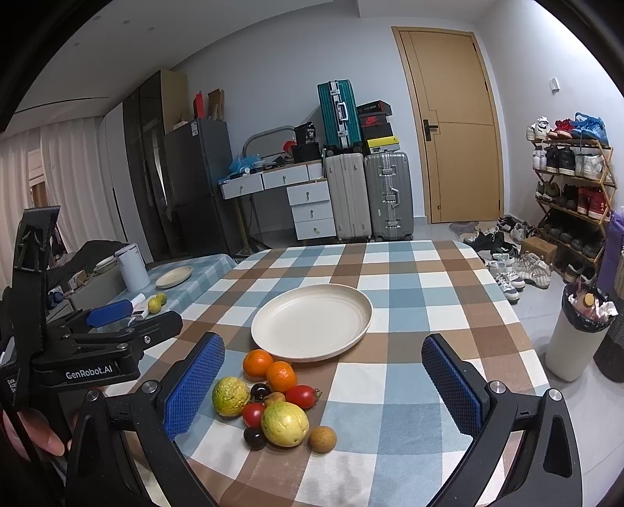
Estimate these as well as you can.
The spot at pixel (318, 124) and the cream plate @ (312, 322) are 2.6 m apart.
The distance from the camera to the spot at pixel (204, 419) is 0.2 m.
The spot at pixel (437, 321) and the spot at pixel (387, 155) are 1.9 m apart.
